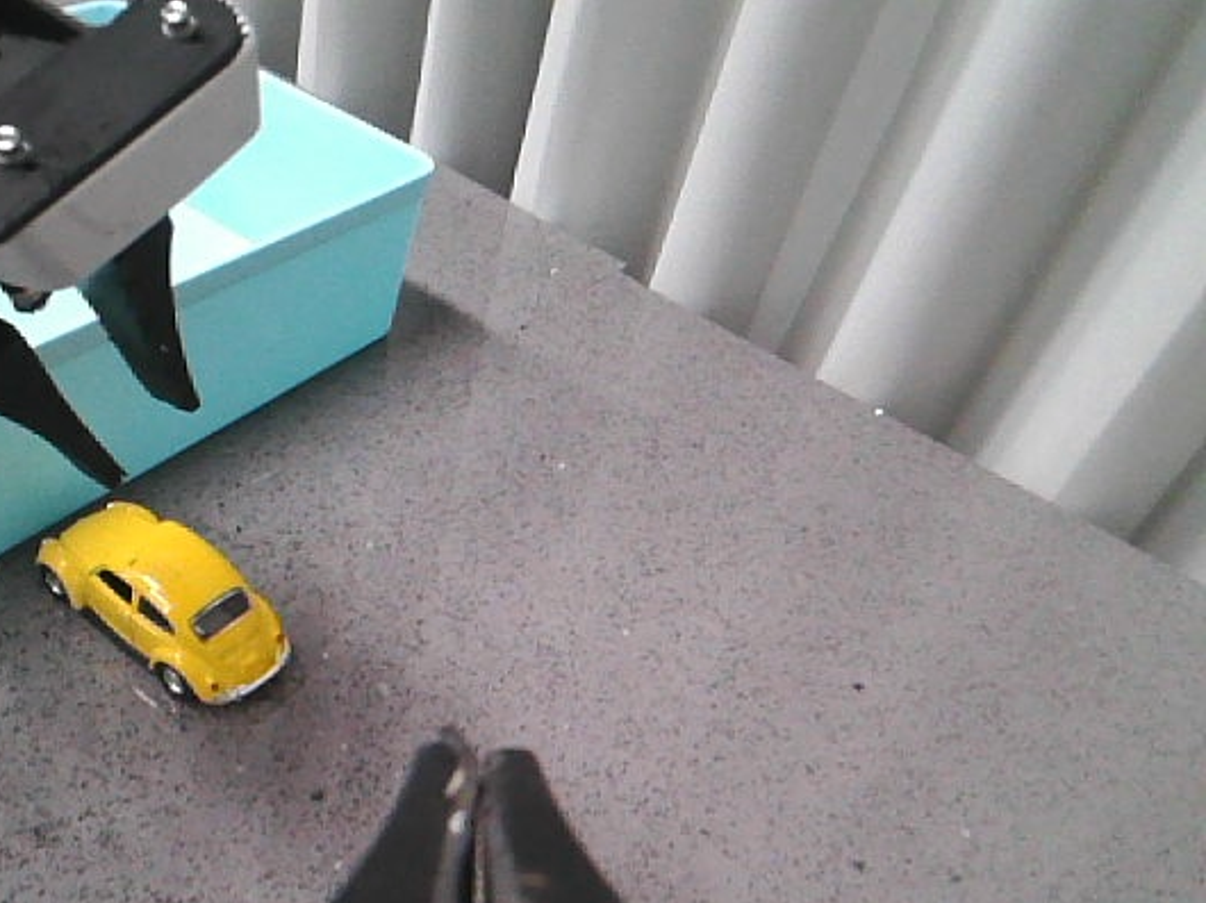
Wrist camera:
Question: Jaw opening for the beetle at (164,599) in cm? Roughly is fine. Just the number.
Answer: 5

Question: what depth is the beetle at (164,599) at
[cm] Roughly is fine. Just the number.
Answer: 41

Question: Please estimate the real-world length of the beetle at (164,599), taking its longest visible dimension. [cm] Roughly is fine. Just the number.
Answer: 10

